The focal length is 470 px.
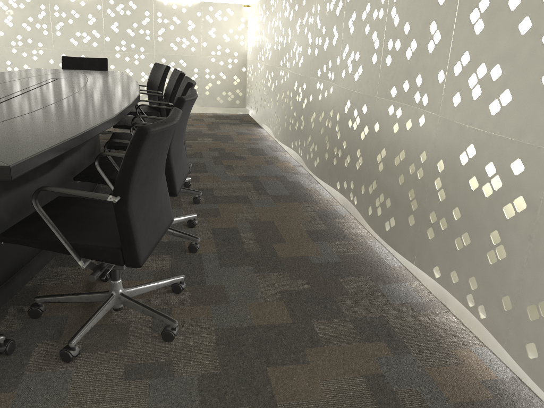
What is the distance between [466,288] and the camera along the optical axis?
173cm

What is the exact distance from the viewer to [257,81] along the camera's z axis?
5.59 meters

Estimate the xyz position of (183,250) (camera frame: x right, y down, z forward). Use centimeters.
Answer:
(-44, 23, 232)

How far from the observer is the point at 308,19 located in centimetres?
352

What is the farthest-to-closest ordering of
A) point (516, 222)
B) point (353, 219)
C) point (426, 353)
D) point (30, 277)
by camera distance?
point (353, 219), point (30, 277), point (426, 353), point (516, 222)

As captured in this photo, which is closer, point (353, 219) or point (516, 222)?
point (516, 222)

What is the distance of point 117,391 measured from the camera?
1.40 meters

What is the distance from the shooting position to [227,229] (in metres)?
2.61

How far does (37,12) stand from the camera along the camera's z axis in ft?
18.2

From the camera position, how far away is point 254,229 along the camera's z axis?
264 centimetres

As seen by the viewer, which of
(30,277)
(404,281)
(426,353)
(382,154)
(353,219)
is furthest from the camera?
(353,219)

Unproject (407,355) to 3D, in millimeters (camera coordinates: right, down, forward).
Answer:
(468, 523, 1626)

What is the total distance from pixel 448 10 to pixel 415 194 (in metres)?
0.73

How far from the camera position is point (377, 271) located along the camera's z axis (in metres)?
2.22

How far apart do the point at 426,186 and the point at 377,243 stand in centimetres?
65

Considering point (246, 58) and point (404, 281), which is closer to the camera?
point (404, 281)

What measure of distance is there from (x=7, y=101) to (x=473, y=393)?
235cm

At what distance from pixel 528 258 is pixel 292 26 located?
10.2ft

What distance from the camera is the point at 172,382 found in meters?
1.44

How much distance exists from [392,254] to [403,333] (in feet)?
2.32

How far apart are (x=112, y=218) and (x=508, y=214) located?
1.36 m

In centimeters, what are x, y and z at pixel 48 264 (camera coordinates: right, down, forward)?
(-100, 27, 211)
